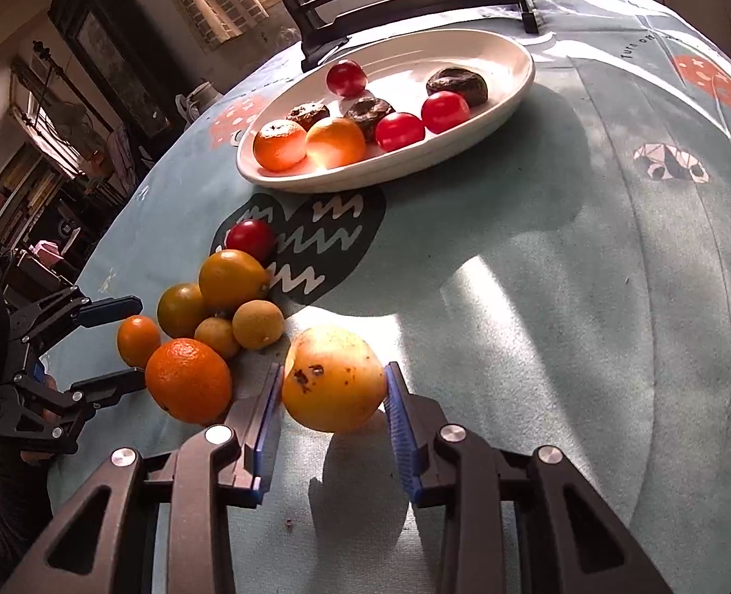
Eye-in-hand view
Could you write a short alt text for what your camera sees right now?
A gripper holds a spotted yellow fruit above a patterned blue-green tablecloth, with more fruit and a white plate nearby.
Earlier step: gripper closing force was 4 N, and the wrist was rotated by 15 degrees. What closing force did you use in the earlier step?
I used a closing force of 4 N.
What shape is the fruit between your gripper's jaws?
Roughly round
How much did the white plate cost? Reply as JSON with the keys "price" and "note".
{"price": null, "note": "I can't tell the plate's price from the photo."}
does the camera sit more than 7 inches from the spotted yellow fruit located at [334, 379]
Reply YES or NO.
NO
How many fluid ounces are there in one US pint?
16 US fluid ounces
